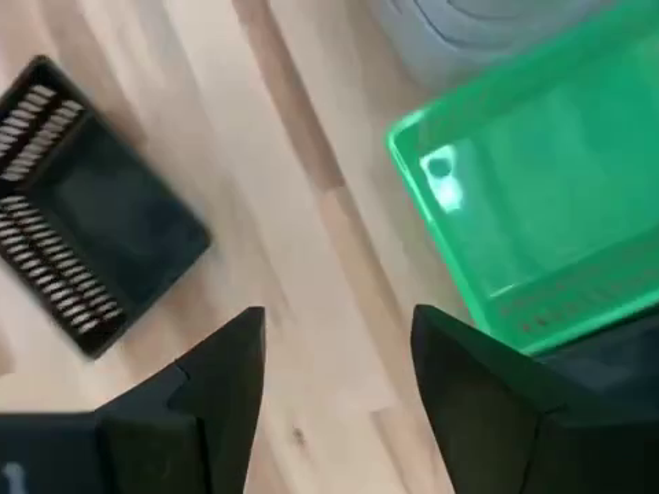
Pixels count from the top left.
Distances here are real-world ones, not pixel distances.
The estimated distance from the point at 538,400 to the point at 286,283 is 0.25 m.
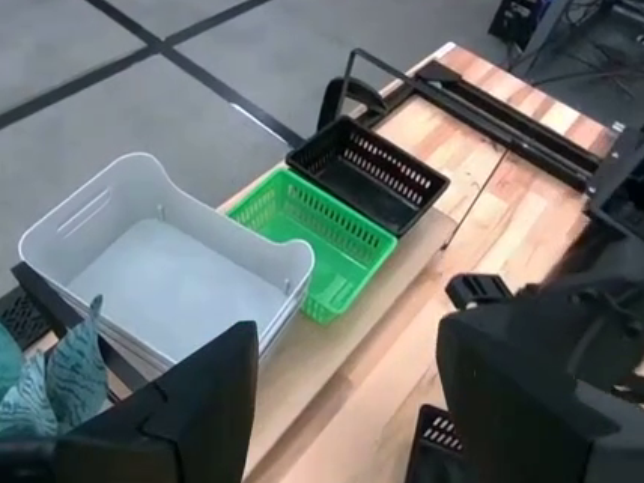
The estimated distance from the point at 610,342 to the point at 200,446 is 0.24 m.
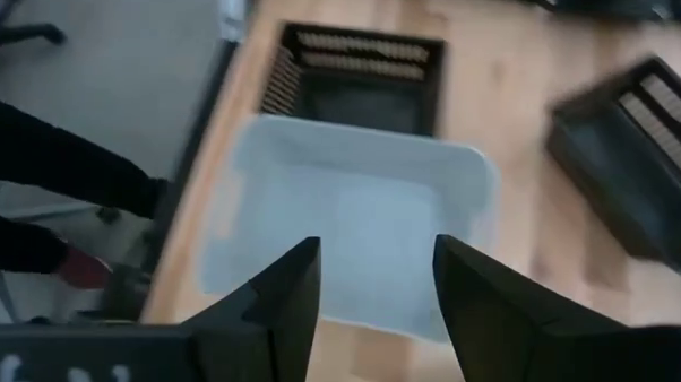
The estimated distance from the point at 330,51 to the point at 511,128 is 0.20 m.
